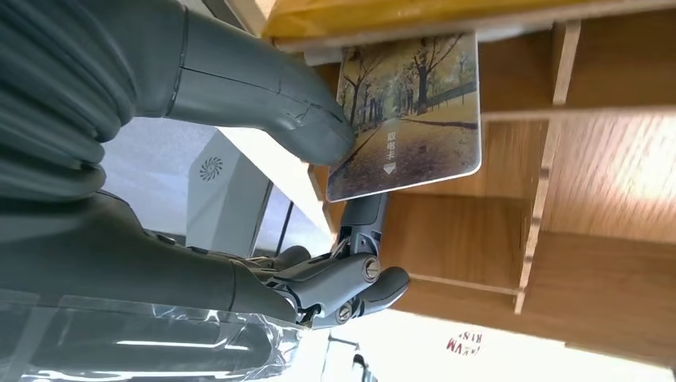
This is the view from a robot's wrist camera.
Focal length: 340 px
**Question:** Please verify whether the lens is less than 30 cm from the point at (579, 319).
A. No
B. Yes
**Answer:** B

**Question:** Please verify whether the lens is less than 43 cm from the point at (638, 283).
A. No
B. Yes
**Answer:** B

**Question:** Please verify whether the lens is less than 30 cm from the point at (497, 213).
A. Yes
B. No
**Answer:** A

